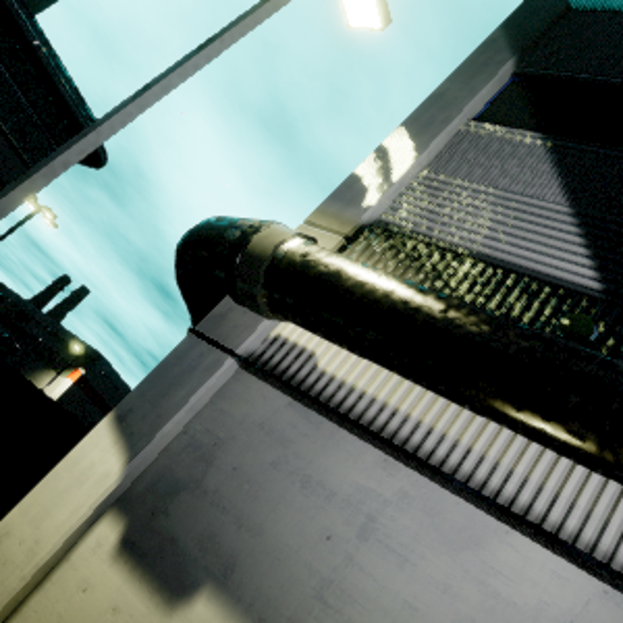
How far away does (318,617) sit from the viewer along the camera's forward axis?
6.79m

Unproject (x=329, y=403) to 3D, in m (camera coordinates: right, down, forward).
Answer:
(0.23, 1.11, 8.38)

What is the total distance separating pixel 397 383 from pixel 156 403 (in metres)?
3.19

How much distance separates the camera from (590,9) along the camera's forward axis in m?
12.6

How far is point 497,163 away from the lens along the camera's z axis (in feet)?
34.2

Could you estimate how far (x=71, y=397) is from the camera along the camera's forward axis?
62.6 metres

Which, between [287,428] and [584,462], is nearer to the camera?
[584,462]

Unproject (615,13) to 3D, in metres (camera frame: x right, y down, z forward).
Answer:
(5.92, -5.81, 12.27)

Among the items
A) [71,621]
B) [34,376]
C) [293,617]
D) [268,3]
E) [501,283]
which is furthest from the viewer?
[34,376]

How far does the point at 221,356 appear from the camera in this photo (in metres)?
9.18

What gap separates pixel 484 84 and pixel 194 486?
840cm

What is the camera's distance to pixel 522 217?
9473mm

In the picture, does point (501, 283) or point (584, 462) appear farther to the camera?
point (501, 283)

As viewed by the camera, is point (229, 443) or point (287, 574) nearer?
point (287, 574)

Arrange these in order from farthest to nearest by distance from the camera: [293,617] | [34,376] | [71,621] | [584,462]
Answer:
[34,376] > [71,621] > [293,617] > [584,462]

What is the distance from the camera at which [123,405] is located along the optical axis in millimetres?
9125

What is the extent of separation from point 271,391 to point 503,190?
4651 mm

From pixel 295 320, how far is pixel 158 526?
2.83 m

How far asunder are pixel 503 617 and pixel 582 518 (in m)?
1.21

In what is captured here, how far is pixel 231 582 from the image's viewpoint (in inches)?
287

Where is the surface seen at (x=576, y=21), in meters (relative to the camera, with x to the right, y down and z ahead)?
(5.24, -5.73, 12.50)

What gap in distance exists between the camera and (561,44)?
39.8 feet

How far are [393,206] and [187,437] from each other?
185 inches
